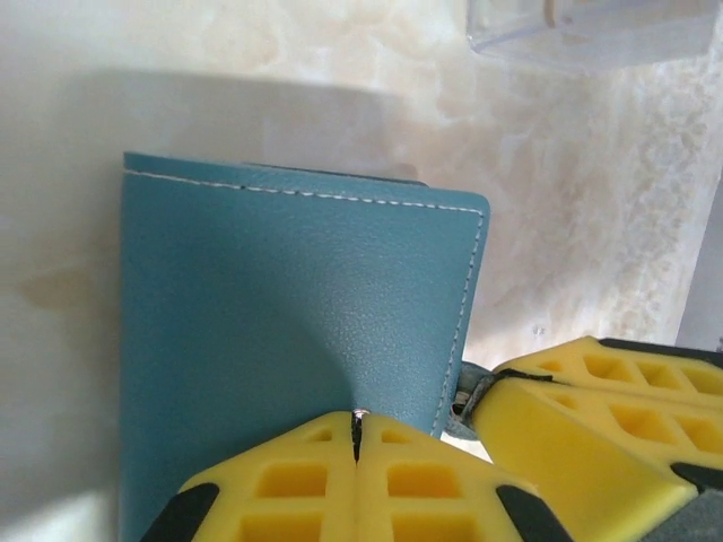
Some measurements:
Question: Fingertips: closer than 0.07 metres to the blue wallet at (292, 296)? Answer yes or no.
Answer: Yes.

